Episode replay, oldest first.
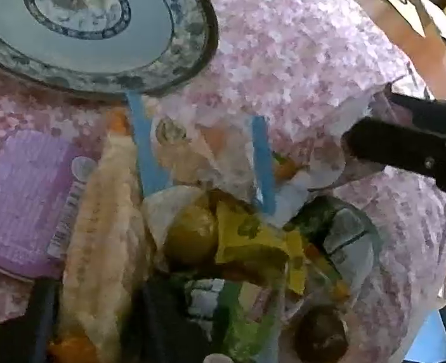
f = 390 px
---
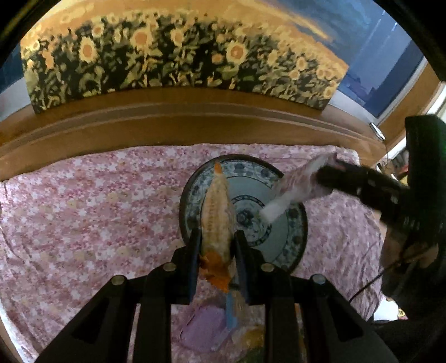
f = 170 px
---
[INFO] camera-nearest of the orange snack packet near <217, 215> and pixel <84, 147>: the orange snack packet near <217, 215>
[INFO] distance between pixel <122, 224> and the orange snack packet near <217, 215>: 11.7cm
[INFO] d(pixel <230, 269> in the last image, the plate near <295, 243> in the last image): 14.4cm
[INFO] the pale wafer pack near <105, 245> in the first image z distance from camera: 11.7cm
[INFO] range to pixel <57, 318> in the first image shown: 9.6cm
